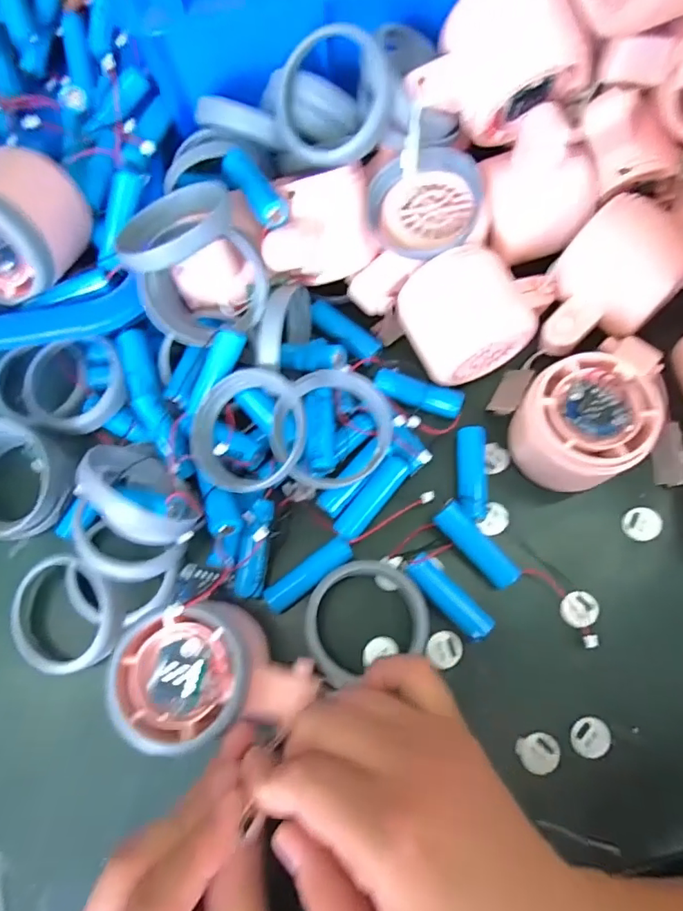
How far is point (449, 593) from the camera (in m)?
0.251
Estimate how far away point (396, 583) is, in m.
0.246
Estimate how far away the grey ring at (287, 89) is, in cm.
24.9
